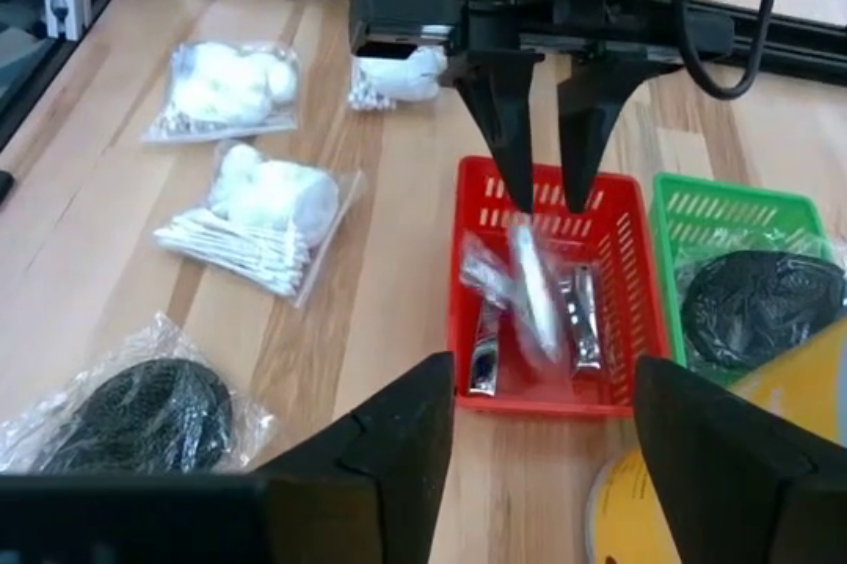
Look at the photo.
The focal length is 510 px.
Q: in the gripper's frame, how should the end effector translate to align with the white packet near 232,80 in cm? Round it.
left 20cm / up 7cm
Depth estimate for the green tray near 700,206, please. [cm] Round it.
34cm
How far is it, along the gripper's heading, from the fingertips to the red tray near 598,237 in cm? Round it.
24cm
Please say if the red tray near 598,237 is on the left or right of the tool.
right
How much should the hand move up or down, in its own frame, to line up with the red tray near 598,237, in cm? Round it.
down 4cm
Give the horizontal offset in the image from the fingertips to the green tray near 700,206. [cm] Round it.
right 13cm
